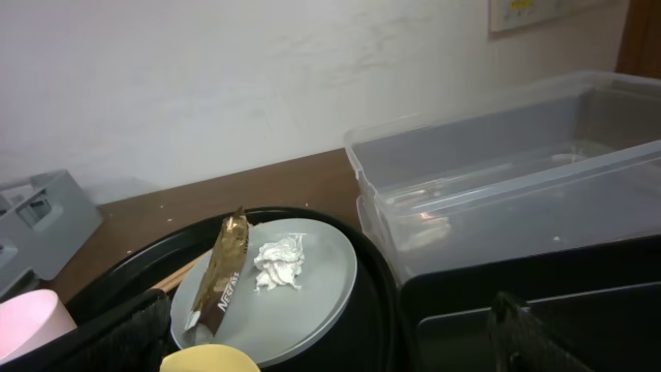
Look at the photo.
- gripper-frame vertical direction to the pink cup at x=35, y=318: down
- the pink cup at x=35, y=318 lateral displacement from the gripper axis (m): left 0.234
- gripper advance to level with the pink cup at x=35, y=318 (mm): 123
